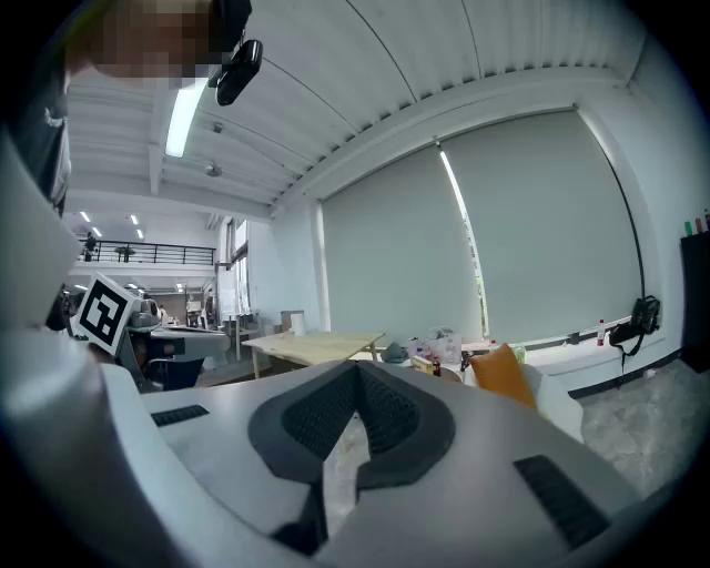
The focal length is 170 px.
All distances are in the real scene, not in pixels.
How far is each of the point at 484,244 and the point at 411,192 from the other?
2.977 feet

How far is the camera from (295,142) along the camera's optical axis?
5.360 feet

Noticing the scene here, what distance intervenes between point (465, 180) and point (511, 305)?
119.6cm

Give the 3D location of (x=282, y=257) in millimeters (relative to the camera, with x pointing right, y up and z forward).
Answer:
(-1301, 369, 2735)

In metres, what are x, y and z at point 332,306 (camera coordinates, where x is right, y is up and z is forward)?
(-0.355, -0.375, 2.275)

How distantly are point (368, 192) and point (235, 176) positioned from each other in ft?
6.52

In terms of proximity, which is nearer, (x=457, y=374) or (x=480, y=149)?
(x=457, y=374)

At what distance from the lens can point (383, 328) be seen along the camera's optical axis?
1825 millimetres

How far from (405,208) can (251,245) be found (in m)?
3.73

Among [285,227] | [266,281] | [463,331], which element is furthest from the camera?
[266,281]

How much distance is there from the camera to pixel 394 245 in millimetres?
1762

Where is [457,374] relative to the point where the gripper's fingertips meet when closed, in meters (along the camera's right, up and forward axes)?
(0.726, -0.636, 0.915)

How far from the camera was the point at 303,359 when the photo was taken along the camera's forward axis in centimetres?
106.6

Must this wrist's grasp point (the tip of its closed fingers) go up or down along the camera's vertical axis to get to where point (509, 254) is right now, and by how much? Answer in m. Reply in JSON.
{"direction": "up", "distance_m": 0.258}

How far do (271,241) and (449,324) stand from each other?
3.22 m

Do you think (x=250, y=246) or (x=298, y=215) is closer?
(x=298, y=215)

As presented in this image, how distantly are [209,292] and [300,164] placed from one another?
6302 millimetres

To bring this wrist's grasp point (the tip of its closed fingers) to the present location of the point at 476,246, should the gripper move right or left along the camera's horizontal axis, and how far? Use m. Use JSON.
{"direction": "right", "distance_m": 1.031}

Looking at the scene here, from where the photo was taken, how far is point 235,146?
4.717 ft

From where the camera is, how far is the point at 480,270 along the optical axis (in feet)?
4.11

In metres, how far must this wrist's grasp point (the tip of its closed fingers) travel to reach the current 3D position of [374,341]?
1.32

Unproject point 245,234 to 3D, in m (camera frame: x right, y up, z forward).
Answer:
(-3.772, 1.504, 4.950)

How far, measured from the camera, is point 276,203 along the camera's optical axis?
2.72m

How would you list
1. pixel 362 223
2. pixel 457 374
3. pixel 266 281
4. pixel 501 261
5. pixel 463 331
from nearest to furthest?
pixel 457 374
pixel 501 261
pixel 463 331
pixel 362 223
pixel 266 281

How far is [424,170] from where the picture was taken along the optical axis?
60.31 inches

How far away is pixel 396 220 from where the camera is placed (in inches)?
68.64

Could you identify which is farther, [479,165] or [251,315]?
[251,315]
